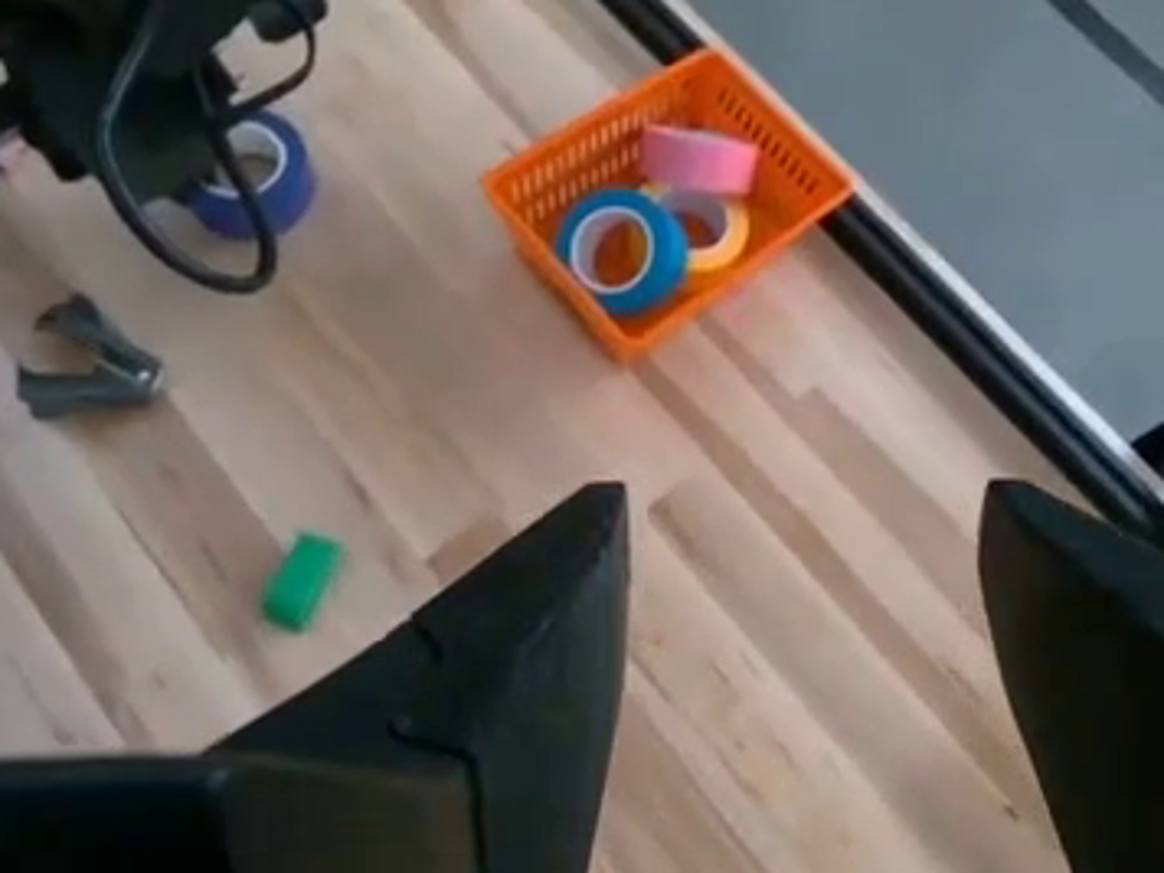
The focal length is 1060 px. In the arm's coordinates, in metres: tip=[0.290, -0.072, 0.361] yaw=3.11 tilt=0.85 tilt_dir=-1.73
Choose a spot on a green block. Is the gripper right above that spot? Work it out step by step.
Green block: at (302, 573)
Spot straight below the gripper: (611, 802)
Offset right in the image: about -0.135 m
Offset up in the image: about 0.084 m
Image right, in the arm's axes = (cos(yaw), sin(yaw)) = (cos(3.11), sin(3.11)) = (-1.000, 0.032)
Image up, in the arm's axes = (-sin(yaw), cos(yaw)) = (-0.032, -1.000)
Move = offset right * image right + offset up * image up = -0.135 * (-1.000, 0.032) + 0.084 * (-0.032, -1.000) = (0.132, -0.088) m
Goal = tip + move = (0.290, -0.072) + (0.132, -0.088) = (0.422, -0.160) m
Distance to move = sqrt(0.132^2 + (-0.088)^2) = 0.159 m
Lined up (within 0.02 m)? 0.159 >= 0.02, so no
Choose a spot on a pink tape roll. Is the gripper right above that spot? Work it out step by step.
Pink tape roll: at (704, 161)
Spot straight below the gripper: (611, 802)
Offset right in the image: about 0.029 m
Offset up in the image: about 0.293 m
Image right, in the arm's axes = (cos(yaw), sin(yaw)) = (cos(3.11), sin(3.11)) = (-1.000, 0.032)
Image up, in the arm's axes = (-sin(yaw), cos(yaw)) = (-0.032, -1.000)
Move = offset right * image right + offset up * image up = 0.029 * (-1.000, 0.032) + 0.293 * (-0.032, -1.000) = (-0.038, -0.292) m
Goal = tip + move = (0.290, -0.072) + (-0.038, -0.292) = (0.252, -0.364) m
Distance to move = sqrt((-0.038)^2 + (-0.292)^2) = 0.294 m
Lined up (within 0.02 m)? 0.294 >= 0.02, so no
